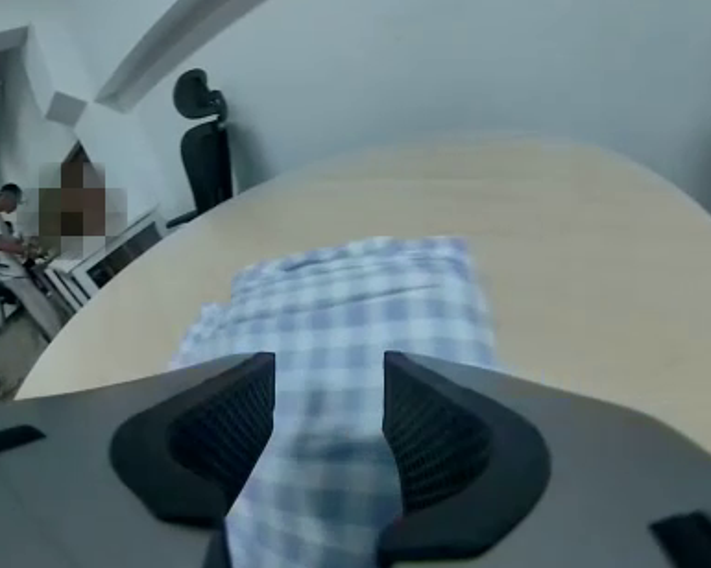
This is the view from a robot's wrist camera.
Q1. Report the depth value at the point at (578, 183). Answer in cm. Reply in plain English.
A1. The z-distance from the camera to the point at (578, 183) is 26.0 cm.

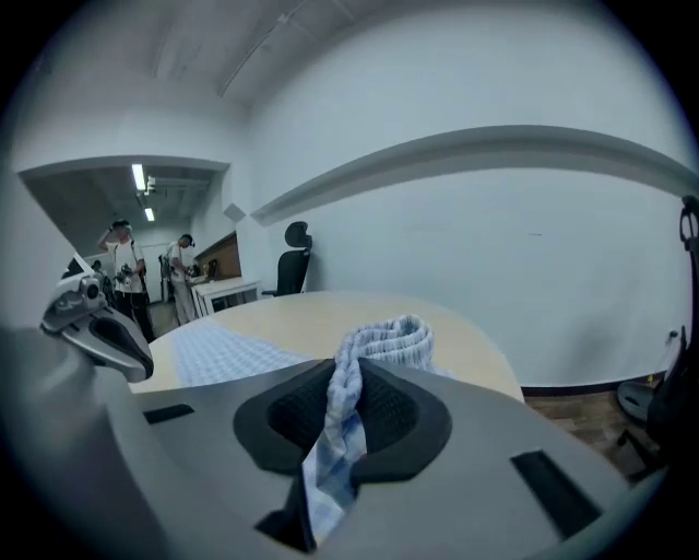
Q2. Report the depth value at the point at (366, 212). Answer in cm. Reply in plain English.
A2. The z-distance from the camera to the point at (366, 212) is 103.1 cm.

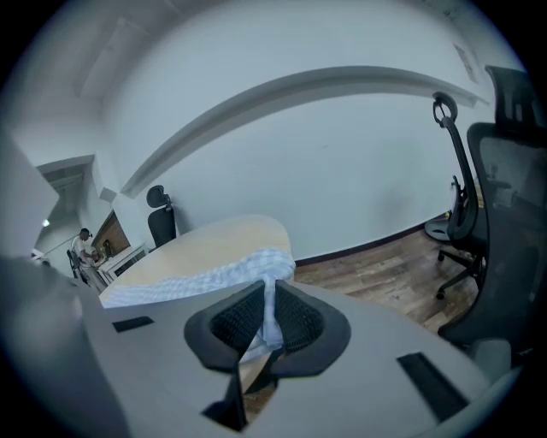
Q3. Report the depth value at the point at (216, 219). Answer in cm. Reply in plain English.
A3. The z-distance from the camera to the point at (216, 219) is 114.8 cm.

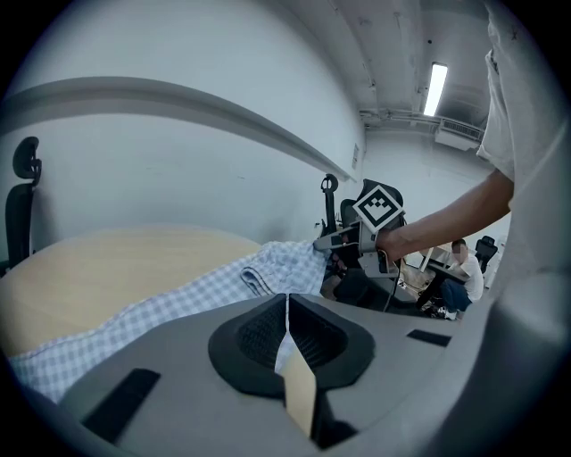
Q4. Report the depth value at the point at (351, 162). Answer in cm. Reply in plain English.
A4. The z-distance from the camera to the point at (351, 162) is 250.3 cm.

